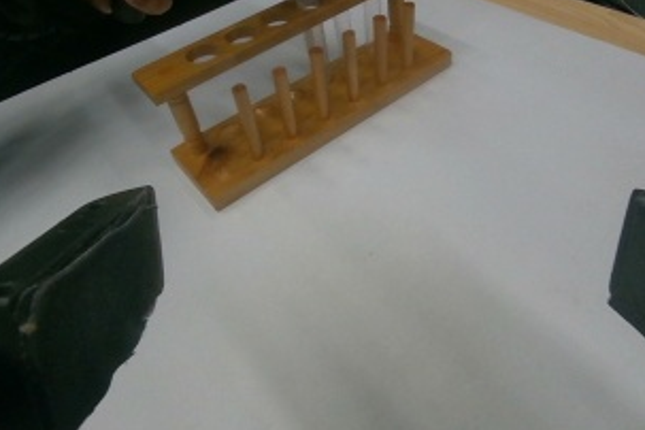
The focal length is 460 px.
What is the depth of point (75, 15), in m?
0.340
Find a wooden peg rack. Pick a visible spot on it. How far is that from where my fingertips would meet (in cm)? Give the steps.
Where the fingertips would meet: at (374, 205), depth ≈ 11.2 cm
Wooden peg rack: at (230, 156), depth ≈ 33.5 cm
Forward = object depth - fingertip depth = 33.5 - 11.2 = 22.3 cm
Right of the fingertips ≈ -8.6 cm
Down from the fingertips ≈ -2.2 cm
Total distance = √(forward² + right² + down²) = √(22.3² + (-8.6)² + (-2.2)²) = 24.0 cm
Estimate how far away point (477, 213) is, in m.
0.295
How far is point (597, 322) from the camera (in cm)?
23.9
